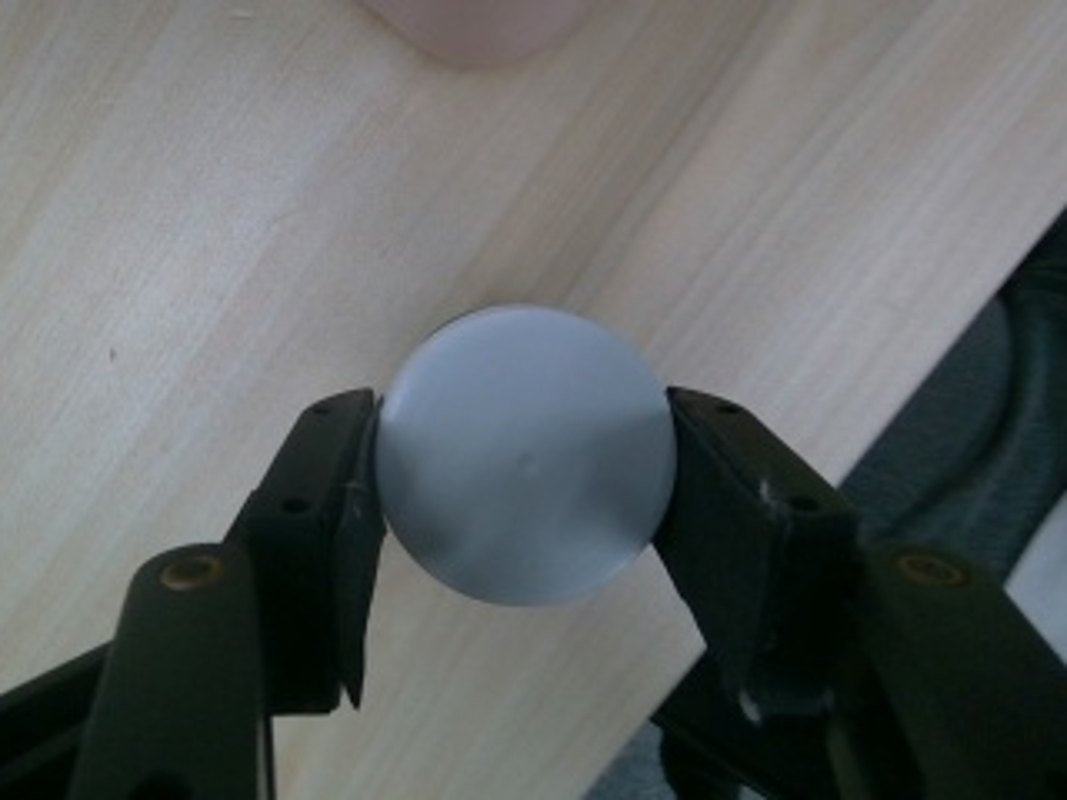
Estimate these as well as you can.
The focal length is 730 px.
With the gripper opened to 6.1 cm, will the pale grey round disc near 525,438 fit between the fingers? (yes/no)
yes
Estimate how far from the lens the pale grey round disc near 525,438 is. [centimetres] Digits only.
9.3
